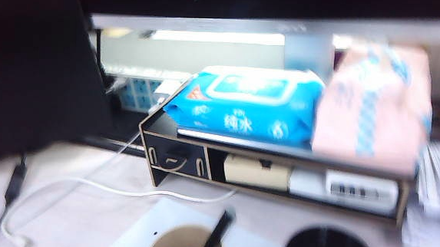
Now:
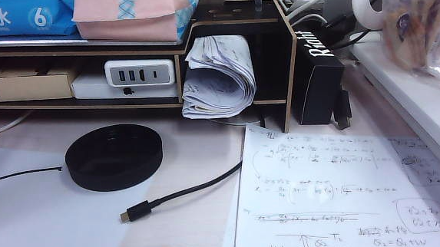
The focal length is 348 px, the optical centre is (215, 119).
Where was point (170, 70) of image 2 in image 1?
[394, 195]
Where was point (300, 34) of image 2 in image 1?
out of view
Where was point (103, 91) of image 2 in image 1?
[317, 192]
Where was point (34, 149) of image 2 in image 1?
[250, 231]
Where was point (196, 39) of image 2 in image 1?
hidden
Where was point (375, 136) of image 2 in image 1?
out of view
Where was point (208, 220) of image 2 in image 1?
out of view
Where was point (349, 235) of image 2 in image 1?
out of view
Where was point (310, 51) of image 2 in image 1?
out of view
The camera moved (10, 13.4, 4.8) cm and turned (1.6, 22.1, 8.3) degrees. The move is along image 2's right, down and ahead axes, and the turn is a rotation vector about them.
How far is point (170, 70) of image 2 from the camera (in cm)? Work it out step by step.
In image 1: (394, 195)
Lens distortion: small
With the camera's turn undone = (394, 195) rotated by (-1.6, -22.1, -8.3) degrees = (256, 181)
Parallax in y = 181 − 70 = 111 px
Pixels from centre = 181 − 119 = 62 px
Depth = (focal length × move down − pixels from centre × move ahead) / parallax = (348 × 13.4 − 62 × 4.8) / 111 = (4663.2 − 297.6) / 111 = 4365.6 / 111 = 39.3 cm
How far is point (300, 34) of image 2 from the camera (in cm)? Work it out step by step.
In image 1: out of view, so can't triangulate
Depth by eye ≈ 51.4 cm
